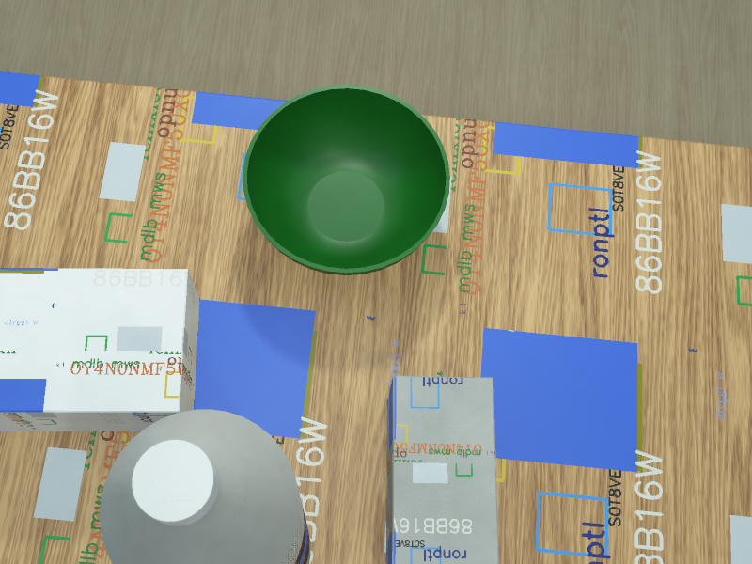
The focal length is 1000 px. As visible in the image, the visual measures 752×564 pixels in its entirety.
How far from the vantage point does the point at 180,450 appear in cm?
37.2

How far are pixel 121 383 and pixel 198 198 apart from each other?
172mm

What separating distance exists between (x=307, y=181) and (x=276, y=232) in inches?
2.30

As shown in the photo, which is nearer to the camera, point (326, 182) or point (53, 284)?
point (53, 284)

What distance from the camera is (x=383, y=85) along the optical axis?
1.580m

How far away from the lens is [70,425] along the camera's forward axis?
66.3 cm

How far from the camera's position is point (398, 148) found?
74.2cm

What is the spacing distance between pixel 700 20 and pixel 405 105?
3.630 ft

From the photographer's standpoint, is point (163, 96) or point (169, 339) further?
point (163, 96)

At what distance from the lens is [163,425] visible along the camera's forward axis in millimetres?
442

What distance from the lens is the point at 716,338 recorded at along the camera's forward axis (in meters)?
0.724

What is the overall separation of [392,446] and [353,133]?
25.3cm

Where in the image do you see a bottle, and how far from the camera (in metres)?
(203, 495), 0.367 metres

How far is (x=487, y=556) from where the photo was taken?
591 millimetres

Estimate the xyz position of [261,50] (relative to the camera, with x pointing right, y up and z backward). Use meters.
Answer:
(-0.183, 0.371, -1.593)

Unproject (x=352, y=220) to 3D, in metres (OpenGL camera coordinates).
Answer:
(-0.017, 0.046, -0.740)

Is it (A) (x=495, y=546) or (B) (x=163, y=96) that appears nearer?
(A) (x=495, y=546)

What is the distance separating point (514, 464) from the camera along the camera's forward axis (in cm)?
68.7
